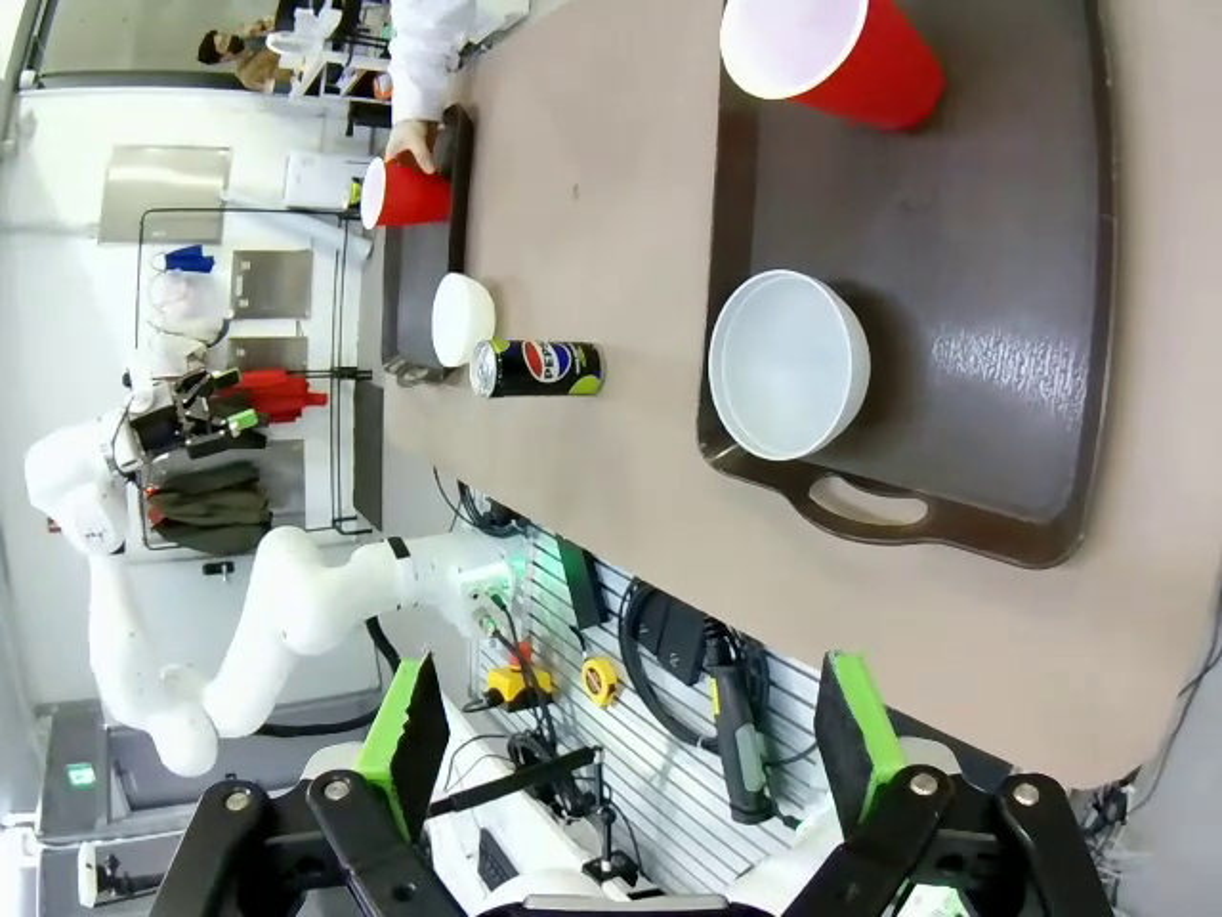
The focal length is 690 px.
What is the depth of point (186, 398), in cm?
78.9
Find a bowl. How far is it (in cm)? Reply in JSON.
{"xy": [787, 352], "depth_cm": 44.9}
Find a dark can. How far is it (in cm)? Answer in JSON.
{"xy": [506, 367], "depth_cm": 57.7}
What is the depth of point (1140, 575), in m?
0.281
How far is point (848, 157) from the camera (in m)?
0.402
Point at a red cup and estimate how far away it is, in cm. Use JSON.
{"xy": [850, 58], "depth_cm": 27.3}
